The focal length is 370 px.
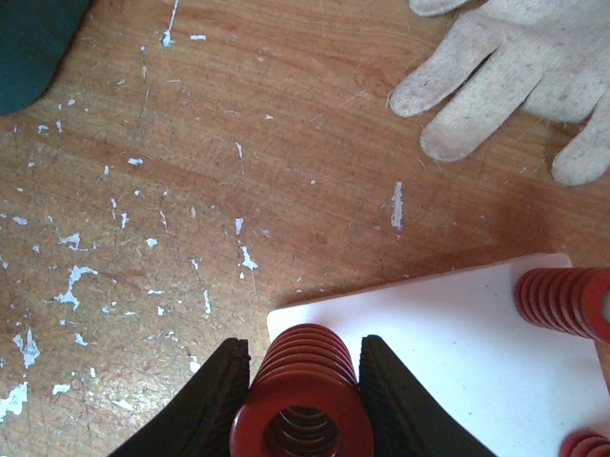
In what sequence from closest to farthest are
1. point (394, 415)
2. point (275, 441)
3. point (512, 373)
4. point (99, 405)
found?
point (394, 415) → point (275, 441) → point (512, 373) → point (99, 405)

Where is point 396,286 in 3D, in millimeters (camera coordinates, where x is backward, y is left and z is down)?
(-191, -49, 31)

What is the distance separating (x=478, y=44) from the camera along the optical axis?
19.0 cm

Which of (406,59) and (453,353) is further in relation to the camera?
(406,59)

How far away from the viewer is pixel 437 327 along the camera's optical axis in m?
0.19

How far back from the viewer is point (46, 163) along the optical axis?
0.22m

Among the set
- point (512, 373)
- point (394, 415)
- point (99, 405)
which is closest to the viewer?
point (394, 415)

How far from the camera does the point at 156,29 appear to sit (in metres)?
0.23

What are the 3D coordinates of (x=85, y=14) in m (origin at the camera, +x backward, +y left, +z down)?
(-0.229, 0.135, -0.133)

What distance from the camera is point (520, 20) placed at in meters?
0.20

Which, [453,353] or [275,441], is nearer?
[275,441]

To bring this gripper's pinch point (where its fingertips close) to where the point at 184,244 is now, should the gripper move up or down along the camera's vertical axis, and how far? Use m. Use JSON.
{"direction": "up", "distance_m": 0.023}

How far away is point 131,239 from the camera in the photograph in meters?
0.21

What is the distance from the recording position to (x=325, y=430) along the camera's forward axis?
0.314 feet

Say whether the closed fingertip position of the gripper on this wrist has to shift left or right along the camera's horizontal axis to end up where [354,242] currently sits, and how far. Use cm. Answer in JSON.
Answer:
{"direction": "right", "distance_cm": 2.8}

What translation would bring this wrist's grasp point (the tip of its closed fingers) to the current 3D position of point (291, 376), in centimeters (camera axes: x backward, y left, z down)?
(1.5, 0.3, 0.0)

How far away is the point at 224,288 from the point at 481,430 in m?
0.15

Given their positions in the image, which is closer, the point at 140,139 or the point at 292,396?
the point at 292,396

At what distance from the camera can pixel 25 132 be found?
22.2 centimetres

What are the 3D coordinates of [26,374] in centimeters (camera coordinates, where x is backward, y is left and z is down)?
(-20.6, 15.5, 8.3)

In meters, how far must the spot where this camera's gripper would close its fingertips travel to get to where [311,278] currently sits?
0.11

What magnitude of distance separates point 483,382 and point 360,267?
0.273 feet

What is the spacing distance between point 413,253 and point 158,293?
14.5 centimetres

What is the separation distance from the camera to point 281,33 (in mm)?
223

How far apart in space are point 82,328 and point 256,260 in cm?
10.6

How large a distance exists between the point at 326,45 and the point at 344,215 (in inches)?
4.09

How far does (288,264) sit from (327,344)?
4.21 inches
